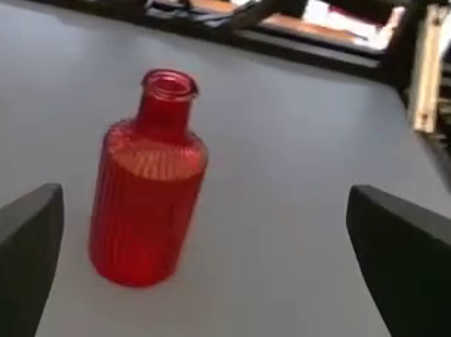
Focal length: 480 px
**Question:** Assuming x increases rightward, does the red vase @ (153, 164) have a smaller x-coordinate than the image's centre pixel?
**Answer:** yes

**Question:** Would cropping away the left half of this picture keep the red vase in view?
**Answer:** no

